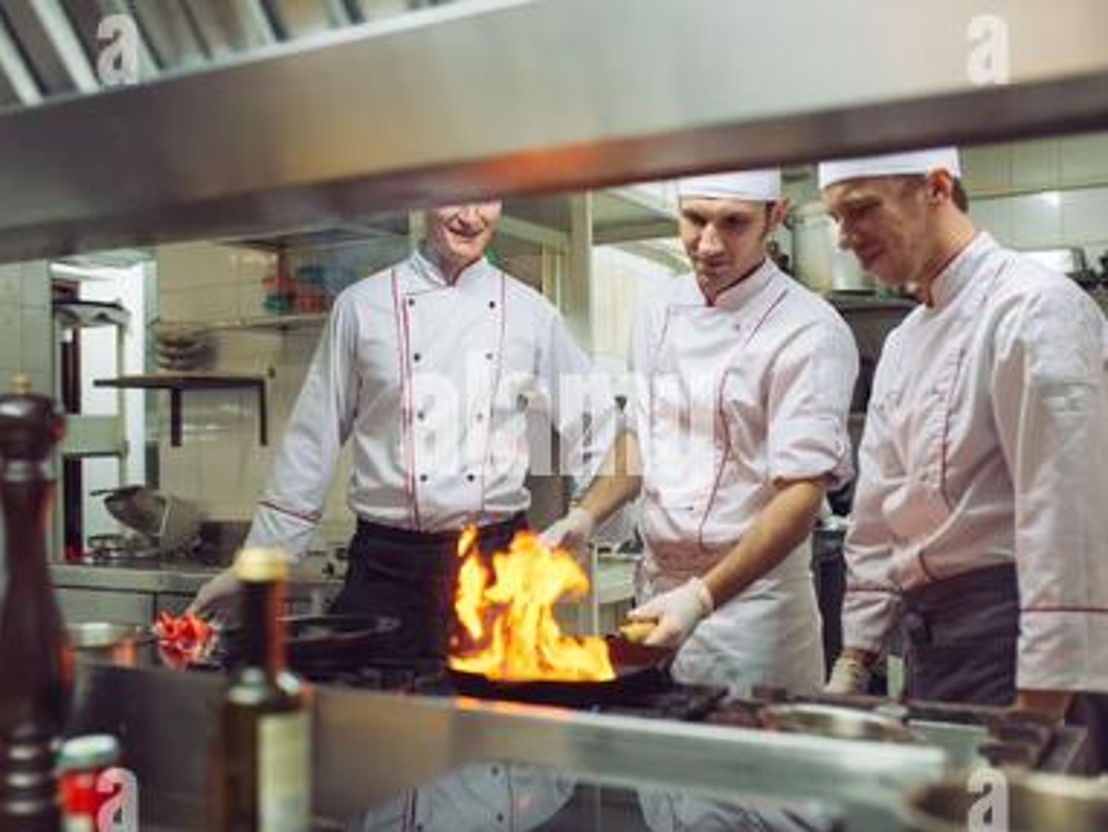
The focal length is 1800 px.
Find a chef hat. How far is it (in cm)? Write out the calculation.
Position in the image: (891, 166)
Edge pixels: (822, 172), (958, 157)
Size in pixels = sqrt((958 - 822)**2 + (172 - 157)**2) = 137 px
Physical size ~ 21.0 cm
Depth = focal length * physical size / size in pixels = 1800 * 21.0 / 137 = 275.9 cm
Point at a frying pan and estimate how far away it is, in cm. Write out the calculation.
Position in the image: (581, 694)
Edge pixels: (462, 694), (668, 671)
Size in pixels = sqrt((668 - 462)**2 + (694 - 671)**2) = 207 px
Physical size ~ 25.8 cm
Depth = focal length * physical size / size in pixels = 1800 * 25.8 / 207 = 224.3 cm
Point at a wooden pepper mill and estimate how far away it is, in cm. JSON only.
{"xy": [27, 639], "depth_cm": 185.3}
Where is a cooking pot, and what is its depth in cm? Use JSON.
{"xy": [1034, 824], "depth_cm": 177.1}
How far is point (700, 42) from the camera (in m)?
1.640
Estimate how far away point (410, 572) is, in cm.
354.1
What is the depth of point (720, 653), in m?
3.164
